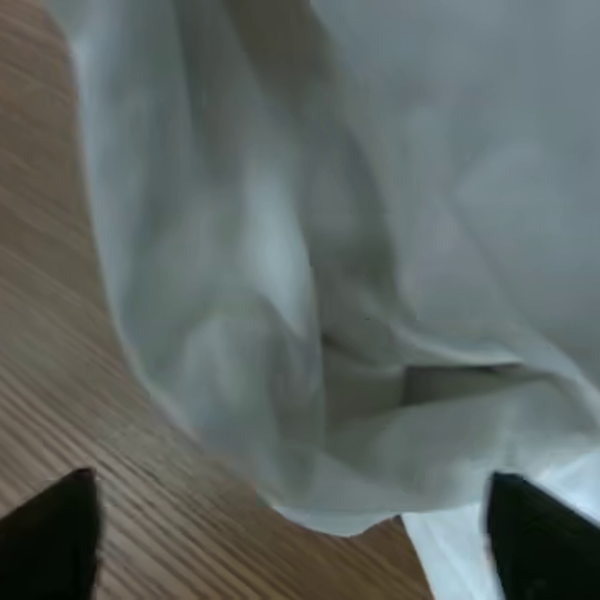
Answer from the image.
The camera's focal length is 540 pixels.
How far away from the fingertips is the limp white garment located at [467, 210] (inches)? Number only. Answer: 3.9
